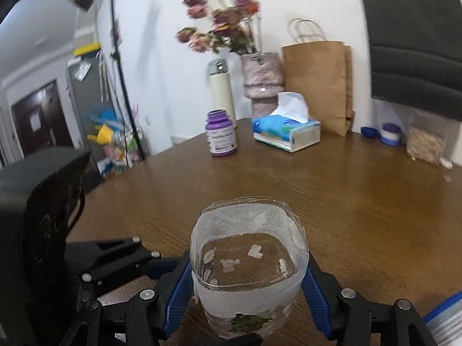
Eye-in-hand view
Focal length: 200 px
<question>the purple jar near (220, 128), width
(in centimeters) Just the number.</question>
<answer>6.2</answer>
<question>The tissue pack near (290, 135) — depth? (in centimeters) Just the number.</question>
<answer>39.1</answer>
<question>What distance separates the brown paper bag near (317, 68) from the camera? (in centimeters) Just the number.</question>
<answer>44.1</answer>
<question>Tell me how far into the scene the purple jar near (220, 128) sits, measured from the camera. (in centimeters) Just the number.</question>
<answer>41.1</answer>
